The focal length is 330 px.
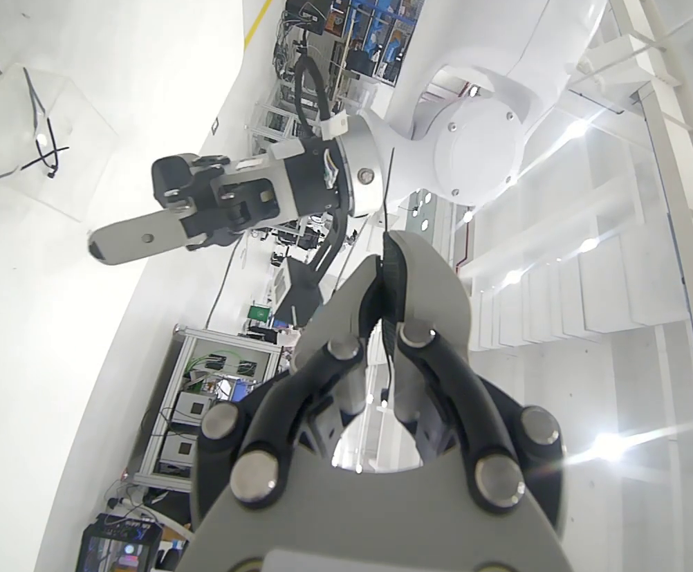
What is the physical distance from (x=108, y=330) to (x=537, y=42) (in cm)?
62.4

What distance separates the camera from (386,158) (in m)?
0.218

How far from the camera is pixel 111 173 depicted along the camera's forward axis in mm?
402

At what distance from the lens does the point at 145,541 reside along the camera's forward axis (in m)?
2.510

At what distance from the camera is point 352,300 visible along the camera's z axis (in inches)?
4.16

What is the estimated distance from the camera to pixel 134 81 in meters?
0.378

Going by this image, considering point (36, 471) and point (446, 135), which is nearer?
point (446, 135)

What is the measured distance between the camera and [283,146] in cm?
22.0

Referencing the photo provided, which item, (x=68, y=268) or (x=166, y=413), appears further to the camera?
(x=166, y=413)

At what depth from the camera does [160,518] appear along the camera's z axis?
2819mm

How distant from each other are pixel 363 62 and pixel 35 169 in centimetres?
509.8

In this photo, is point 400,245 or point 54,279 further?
point 54,279

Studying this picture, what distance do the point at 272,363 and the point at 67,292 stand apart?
2970 mm

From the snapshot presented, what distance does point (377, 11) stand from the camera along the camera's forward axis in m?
4.189

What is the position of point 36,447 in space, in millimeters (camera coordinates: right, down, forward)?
(-376, 198, 412)

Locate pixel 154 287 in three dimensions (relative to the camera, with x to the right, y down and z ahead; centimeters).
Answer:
(-133.3, 1.1, 240.6)

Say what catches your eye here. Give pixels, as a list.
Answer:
- zip tie [386, 200]

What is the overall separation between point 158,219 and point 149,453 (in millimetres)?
3629
